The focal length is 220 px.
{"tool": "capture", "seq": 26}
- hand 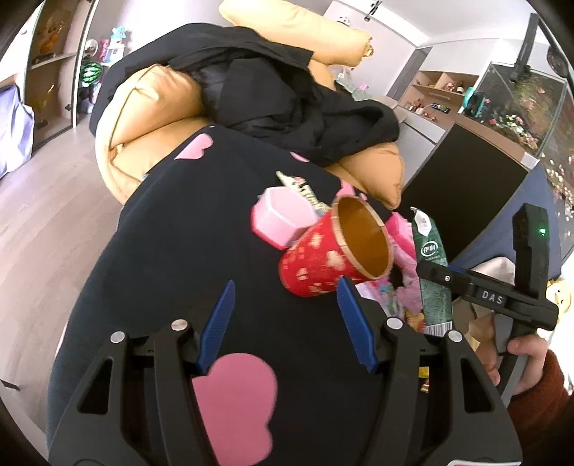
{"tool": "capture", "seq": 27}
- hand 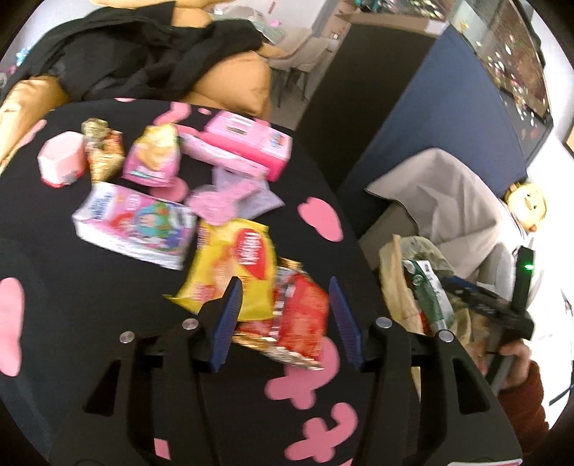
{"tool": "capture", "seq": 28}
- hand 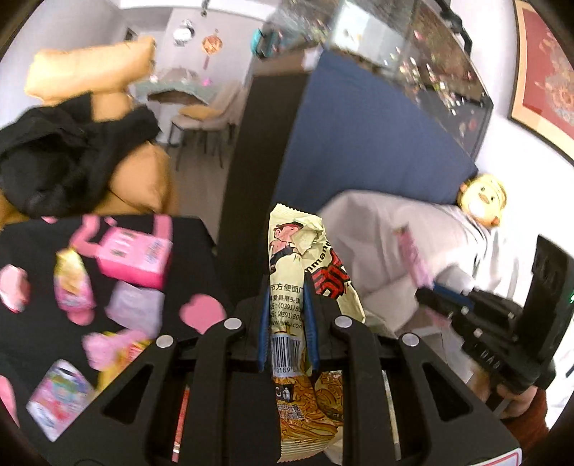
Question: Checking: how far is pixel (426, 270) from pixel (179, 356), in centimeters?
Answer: 19.2

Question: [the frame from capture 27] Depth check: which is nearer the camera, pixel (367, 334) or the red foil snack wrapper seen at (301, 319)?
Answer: pixel (367, 334)

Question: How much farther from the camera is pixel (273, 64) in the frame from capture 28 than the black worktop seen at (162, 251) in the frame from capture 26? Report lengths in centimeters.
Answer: 31.0

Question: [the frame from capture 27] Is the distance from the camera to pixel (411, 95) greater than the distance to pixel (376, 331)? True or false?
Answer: true

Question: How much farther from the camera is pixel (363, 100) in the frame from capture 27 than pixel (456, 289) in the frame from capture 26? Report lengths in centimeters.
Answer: 30.7

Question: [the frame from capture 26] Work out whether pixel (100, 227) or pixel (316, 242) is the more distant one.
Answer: pixel (100, 227)

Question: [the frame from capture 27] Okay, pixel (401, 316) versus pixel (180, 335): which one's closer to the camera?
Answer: pixel (180, 335)

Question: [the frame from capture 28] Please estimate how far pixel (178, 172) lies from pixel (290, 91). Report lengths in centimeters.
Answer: 178.7

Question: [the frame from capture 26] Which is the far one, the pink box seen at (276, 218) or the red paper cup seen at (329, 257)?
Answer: pink box

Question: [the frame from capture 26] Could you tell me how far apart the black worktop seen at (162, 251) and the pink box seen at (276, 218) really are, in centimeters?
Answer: 11.0

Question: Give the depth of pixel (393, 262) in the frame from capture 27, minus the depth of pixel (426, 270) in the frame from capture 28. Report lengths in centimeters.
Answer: 10.6

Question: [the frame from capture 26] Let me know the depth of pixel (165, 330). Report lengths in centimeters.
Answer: 6.7

